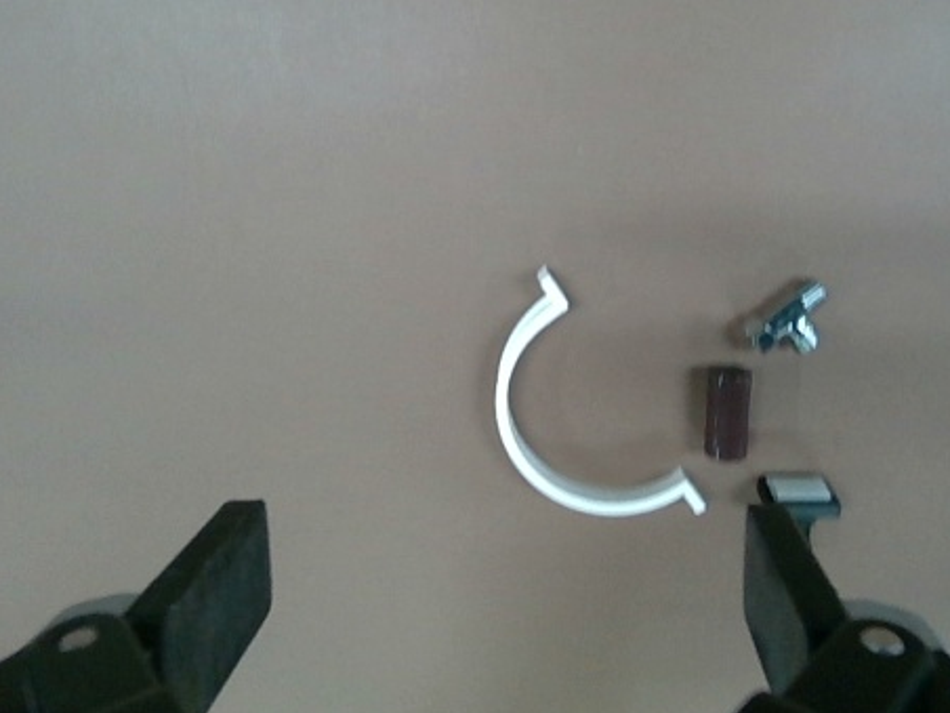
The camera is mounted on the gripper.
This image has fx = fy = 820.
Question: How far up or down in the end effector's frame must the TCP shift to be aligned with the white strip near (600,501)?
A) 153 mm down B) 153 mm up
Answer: A

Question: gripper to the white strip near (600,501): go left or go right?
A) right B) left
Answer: A

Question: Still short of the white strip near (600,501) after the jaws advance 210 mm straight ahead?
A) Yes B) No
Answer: A

